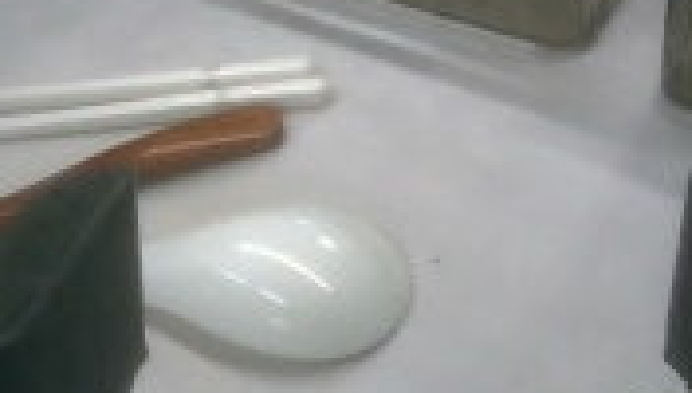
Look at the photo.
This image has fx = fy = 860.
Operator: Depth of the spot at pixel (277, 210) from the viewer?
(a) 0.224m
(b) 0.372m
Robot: a
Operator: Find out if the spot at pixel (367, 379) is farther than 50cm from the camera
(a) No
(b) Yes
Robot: a
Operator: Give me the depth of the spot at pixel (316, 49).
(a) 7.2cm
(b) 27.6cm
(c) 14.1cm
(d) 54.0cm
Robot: b
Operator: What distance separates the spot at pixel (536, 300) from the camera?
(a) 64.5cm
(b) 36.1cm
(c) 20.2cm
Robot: c
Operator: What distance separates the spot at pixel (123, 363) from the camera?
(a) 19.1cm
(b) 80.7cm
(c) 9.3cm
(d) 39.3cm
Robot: c
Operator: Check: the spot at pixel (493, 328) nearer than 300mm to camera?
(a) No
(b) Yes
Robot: b
